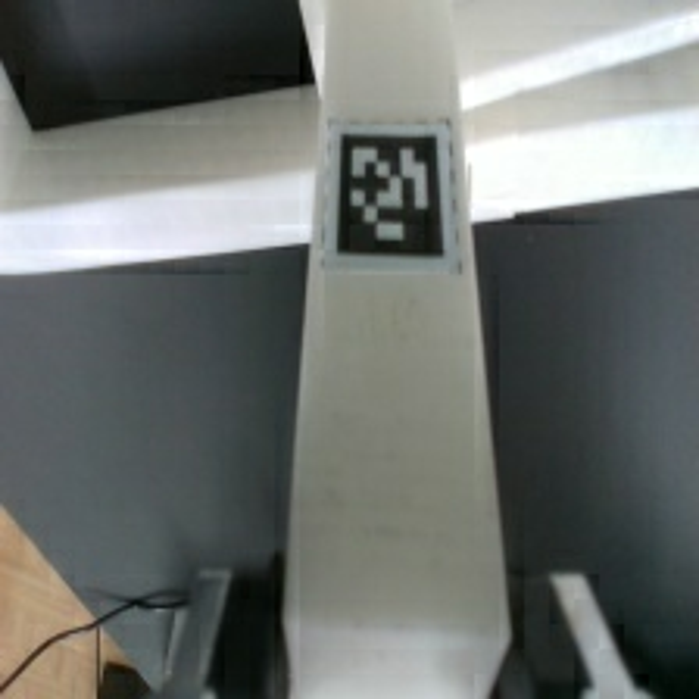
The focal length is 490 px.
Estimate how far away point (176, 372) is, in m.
0.299
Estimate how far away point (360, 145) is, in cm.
9.4
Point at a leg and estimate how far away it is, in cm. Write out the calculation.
Location: (391, 407)
Opposite edges: (304, 349), (482, 349)
Span in the image = 482 - 304 = 178 px
Physical span ≈ 2.9 cm
Depth = focal length * physical span / span in the image = 490 * 2.9 / 178 = 8.0 cm
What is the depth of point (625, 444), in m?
0.297
